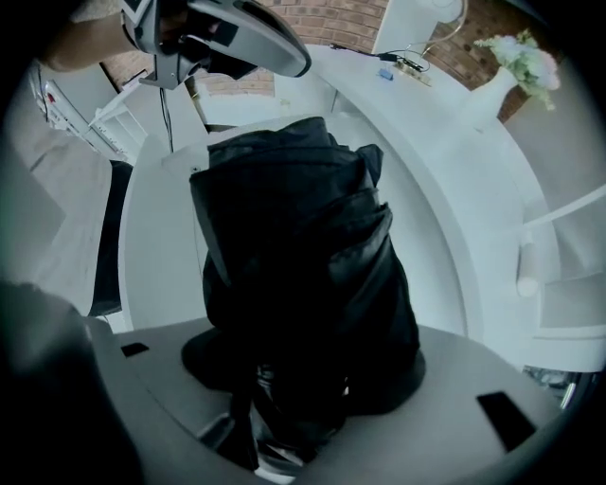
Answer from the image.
Along the camera's viewing axis, point [432, 302] is 5.0 inches out.
Seen from the camera, point [170, 257] lies at a depth of 4.8 inches.
The distance of point [432, 302] from point [170, 257] is about 12.0 inches.
